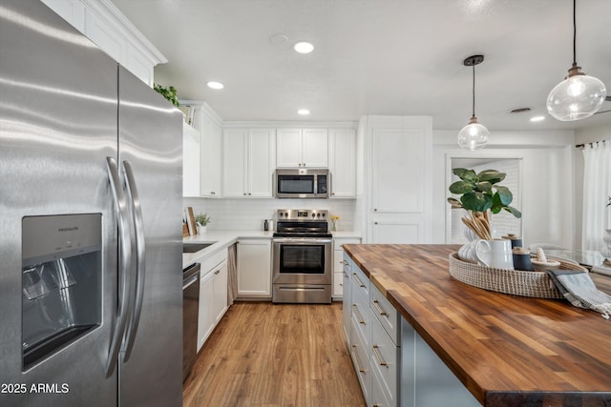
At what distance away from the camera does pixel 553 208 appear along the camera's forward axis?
14.3ft

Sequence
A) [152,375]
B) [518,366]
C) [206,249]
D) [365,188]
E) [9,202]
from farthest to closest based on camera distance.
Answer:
[365,188], [206,249], [152,375], [518,366], [9,202]

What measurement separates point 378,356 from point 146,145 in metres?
1.44

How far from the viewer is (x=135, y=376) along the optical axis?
0.96 meters

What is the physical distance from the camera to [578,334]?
793mm

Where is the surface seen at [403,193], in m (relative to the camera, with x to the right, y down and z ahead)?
(1.25, -0.13, 3.48)

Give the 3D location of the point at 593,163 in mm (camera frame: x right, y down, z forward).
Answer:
(4088, -569, 3889)

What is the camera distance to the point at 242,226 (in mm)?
4145

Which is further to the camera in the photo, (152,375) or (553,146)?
(553,146)

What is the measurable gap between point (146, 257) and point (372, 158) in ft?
9.66

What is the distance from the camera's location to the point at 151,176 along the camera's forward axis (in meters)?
1.05

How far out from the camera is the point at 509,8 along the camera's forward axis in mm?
1572

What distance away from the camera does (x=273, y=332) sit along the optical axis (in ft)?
9.00

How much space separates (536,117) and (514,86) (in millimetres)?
1451

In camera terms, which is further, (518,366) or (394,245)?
(394,245)

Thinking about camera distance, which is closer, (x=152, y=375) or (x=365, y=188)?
(x=152, y=375)

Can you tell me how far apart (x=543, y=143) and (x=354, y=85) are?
3.60 m

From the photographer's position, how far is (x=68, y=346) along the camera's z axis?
0.68 meters

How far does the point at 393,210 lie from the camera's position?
348 cm

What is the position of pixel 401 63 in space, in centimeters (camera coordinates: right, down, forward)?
(77, -113, 221)

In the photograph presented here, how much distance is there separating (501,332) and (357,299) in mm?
1211

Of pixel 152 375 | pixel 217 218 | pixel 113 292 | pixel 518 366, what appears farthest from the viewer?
pixel 217 218

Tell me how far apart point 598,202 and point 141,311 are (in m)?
5.48
